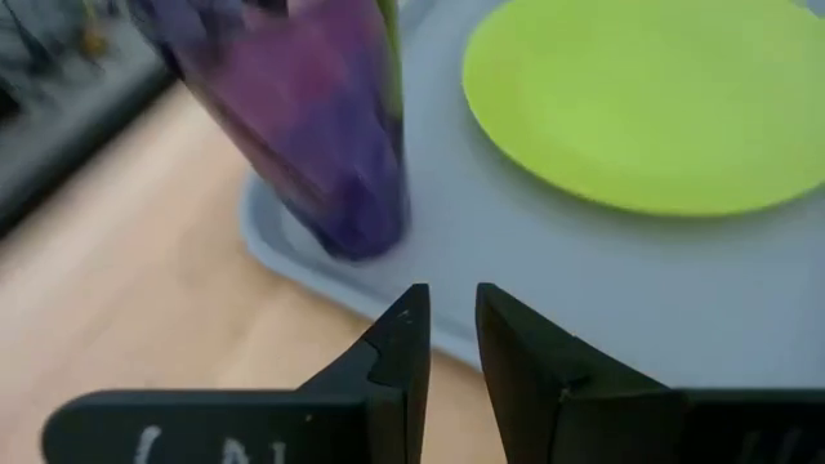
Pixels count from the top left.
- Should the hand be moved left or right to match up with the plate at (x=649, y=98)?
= right
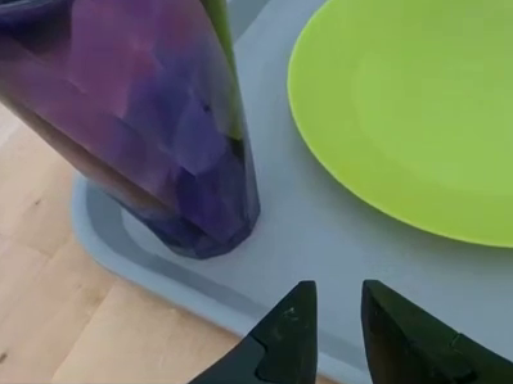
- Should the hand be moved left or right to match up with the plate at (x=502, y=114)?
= right
